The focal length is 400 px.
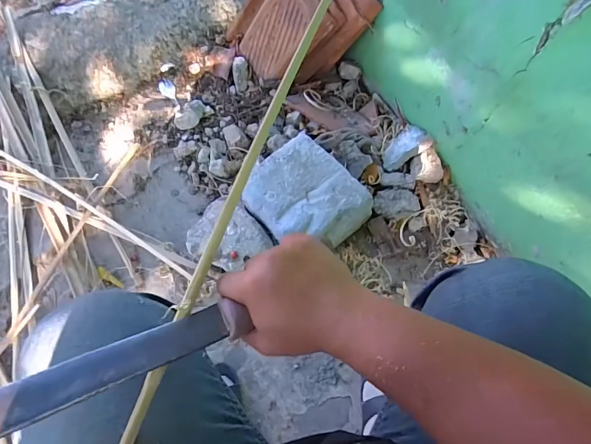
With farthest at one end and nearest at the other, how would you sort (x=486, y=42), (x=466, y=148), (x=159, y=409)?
1. (x=466, y=148)
2. (x=486, y=42)
3. (x=159, y=409)

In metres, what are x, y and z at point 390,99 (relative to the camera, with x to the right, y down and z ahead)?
(0.219, -0.282, 0.920)

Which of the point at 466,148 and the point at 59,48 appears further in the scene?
the point at 59,48

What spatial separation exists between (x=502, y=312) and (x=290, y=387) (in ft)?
1.491

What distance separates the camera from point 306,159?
81.8 cm

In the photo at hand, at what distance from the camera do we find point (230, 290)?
0.333m

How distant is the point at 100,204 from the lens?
85.3 cm

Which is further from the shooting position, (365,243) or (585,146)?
(365,243)

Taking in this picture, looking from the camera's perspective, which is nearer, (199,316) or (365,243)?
(199,316)

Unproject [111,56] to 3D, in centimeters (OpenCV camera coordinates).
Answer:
(-44.6, -40.1, 96.4)

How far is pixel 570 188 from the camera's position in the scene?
598mm

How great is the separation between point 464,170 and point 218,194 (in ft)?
1.707

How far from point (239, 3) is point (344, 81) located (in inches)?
13.39

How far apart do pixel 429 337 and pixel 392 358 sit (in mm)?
30

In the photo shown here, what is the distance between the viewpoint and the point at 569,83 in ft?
1.773

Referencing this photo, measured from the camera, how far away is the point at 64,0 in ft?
5.489

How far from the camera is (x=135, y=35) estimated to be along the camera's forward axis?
0.983 meters

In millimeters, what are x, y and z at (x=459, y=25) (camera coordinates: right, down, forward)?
(274, -326, 663)

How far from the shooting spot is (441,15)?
68.8 cm

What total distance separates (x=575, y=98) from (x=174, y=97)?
0.834 meters

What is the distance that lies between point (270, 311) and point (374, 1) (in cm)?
75.1

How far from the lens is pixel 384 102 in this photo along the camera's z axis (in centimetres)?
95.4

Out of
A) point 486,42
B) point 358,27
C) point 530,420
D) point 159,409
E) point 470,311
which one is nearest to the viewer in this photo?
point 530,420
